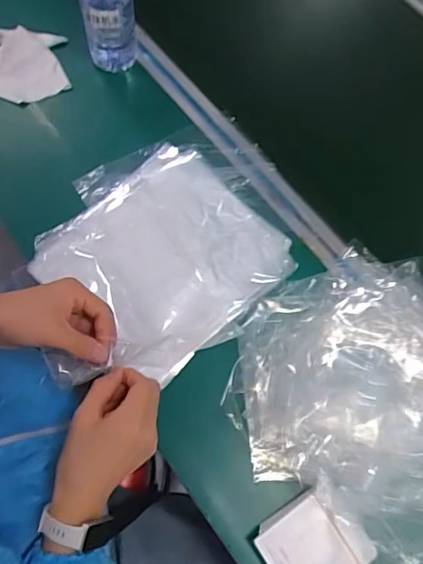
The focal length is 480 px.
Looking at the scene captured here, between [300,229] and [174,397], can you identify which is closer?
[174,397]

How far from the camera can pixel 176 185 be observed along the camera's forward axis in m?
0.641

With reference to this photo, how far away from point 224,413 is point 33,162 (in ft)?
1.418

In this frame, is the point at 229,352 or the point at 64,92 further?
the point at 64,92

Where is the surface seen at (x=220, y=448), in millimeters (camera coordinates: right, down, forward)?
(10, 187, 548)

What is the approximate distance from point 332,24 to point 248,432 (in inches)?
32.18

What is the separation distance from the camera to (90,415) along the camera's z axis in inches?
17.94

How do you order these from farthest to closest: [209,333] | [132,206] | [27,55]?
1. [27,55]
2. [132,206]
3. [209,333]

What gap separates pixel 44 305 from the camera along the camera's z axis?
46.8cm

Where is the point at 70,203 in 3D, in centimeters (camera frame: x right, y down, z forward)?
(-18.6, -10.3, 62.8)

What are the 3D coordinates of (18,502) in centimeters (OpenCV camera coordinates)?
(-18.8, 21.4, 47.4)

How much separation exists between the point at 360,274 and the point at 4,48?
602 millimetres

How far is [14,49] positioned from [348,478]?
724 mm

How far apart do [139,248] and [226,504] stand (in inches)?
12.33

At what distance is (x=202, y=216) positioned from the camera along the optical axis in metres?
0.630

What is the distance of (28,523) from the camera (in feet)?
1.530

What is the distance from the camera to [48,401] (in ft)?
1.819

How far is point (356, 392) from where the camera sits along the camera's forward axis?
0.551 meters

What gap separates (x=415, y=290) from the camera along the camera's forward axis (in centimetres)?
56.7

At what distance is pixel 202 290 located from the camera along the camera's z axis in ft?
1.961

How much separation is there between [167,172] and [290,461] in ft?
1.274

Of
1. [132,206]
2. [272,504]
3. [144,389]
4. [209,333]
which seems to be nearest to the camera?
[144,389]

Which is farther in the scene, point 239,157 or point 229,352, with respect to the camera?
point 239,157
